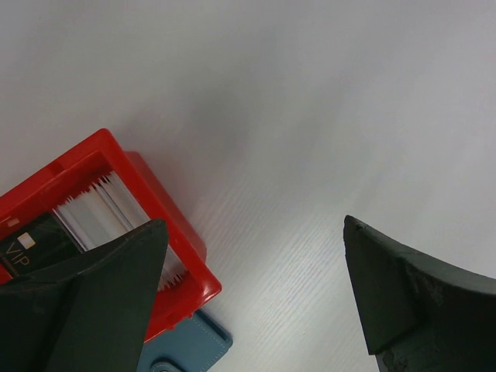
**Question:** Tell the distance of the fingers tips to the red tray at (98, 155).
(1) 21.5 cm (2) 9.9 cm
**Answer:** 2

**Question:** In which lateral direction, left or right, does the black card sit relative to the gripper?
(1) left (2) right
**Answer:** 1

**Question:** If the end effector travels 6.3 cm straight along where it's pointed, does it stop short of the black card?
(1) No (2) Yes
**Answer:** 1

